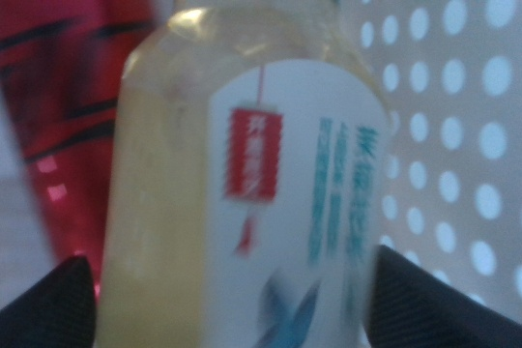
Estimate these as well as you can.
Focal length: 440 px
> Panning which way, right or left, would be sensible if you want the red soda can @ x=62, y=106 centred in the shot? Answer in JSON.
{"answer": "left"}
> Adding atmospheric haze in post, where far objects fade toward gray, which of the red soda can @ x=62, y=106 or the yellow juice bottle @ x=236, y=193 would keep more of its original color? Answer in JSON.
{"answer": "the yellow juice bottle"}
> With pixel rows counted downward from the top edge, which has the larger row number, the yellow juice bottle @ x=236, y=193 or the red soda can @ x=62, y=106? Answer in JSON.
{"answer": "the yellow juice bottle"}
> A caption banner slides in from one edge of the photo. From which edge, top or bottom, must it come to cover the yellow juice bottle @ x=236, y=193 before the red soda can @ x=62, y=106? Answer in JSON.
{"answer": "bottom"}
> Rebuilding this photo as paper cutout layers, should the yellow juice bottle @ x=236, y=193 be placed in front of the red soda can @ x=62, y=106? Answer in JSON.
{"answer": "yes"}
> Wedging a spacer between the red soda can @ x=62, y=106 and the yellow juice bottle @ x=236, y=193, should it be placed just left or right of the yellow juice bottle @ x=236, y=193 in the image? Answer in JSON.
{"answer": "left"}
